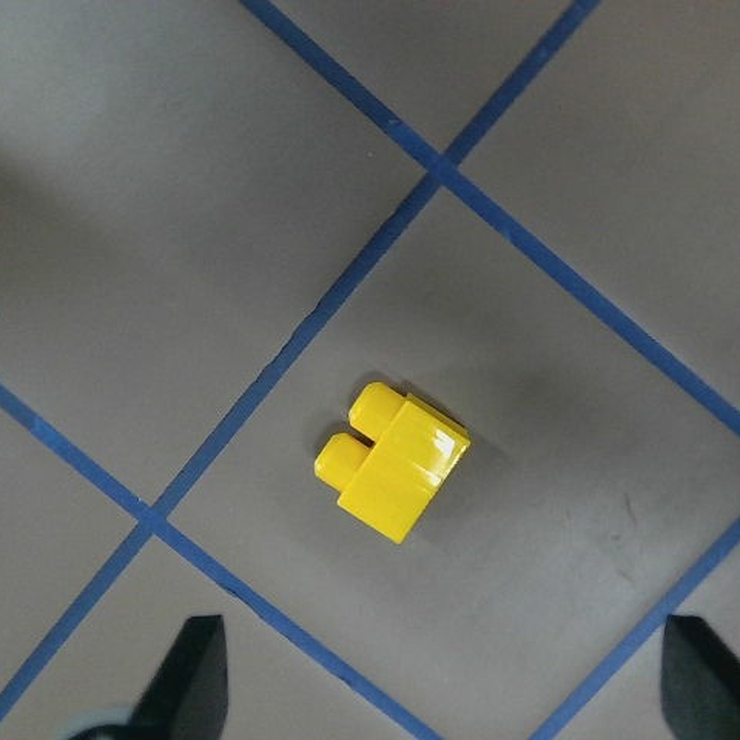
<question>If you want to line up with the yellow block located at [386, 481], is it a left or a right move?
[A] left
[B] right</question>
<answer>A</answer>
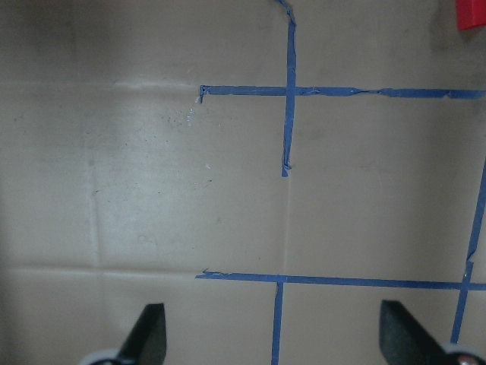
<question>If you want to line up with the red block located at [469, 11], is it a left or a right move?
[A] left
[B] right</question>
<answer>B</answer>
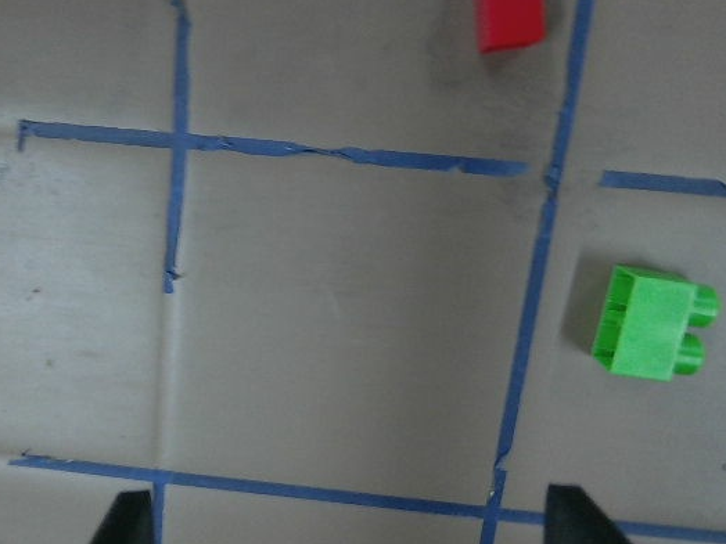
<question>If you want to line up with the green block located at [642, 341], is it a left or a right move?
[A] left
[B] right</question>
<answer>B</answer>
